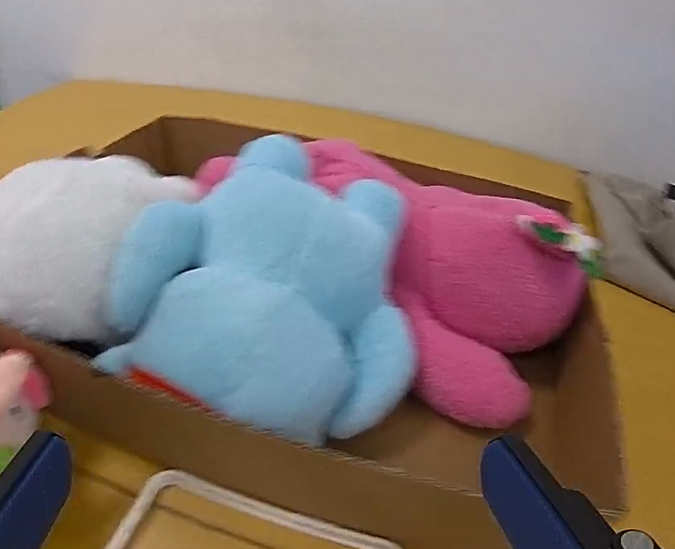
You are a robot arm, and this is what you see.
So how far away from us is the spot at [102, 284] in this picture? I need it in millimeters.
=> 249 millimeters.
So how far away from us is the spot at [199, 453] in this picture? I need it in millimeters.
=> 232 millimeters.
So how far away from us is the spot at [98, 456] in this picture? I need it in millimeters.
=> 254 millimeters.
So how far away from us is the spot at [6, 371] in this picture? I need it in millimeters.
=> 179 millimeters.
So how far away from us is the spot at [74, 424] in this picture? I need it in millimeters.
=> 262 millimeters.
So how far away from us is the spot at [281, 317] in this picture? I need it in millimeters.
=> 240 millimeters.
